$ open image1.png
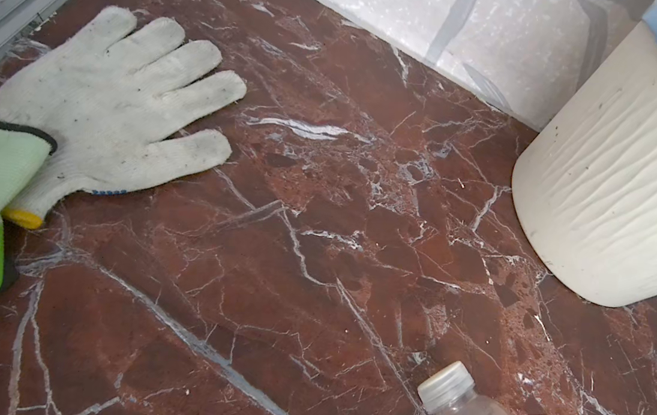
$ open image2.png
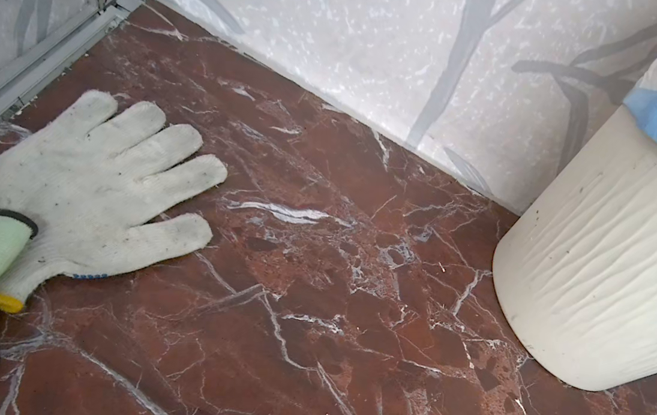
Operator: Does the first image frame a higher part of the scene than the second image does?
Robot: No
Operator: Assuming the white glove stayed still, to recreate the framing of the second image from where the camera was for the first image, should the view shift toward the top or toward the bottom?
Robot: Toward the top
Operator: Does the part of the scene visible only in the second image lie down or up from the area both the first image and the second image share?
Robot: Up
